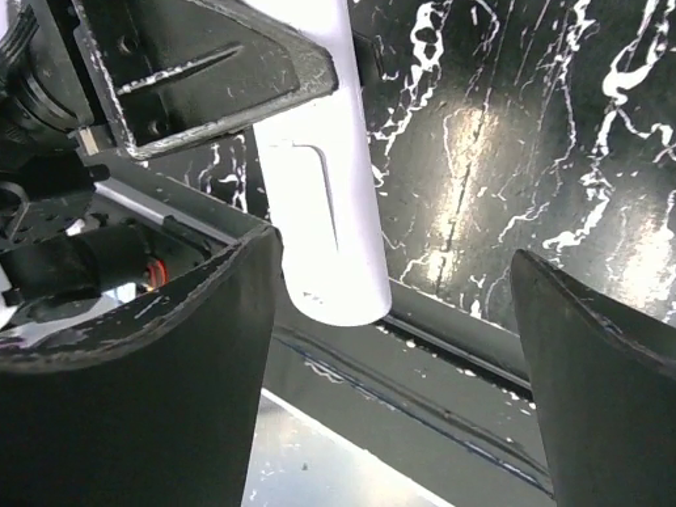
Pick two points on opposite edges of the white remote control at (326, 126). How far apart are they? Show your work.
Actual span ~ 4.0 cm
Opposite edges: (256, 138), (365, 121)
Span in pixels = sqrt((365 - 256)**2 + (138 - 121)**2) = 110 px
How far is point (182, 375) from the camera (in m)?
0.085
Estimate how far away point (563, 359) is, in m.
0.102
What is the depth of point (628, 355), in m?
0.074
